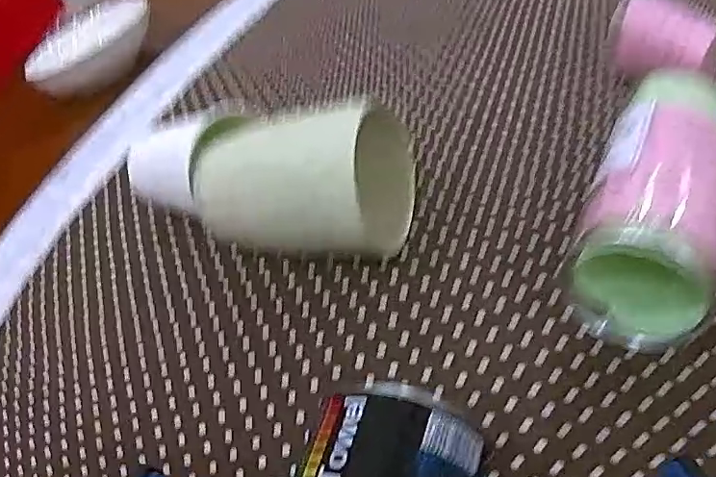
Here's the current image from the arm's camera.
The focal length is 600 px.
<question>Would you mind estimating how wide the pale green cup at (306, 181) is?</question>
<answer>7.0 centimetres</answer>
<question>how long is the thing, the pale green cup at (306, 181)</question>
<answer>12.1 centimetres</answer>
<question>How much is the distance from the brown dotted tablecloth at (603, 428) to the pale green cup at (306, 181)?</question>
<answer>17.1 centimetres</answer>
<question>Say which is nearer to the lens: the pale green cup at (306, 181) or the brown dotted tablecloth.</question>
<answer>the brown dotted tablecloth</answer>
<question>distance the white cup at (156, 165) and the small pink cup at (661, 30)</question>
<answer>32.9 centimetres</answer>
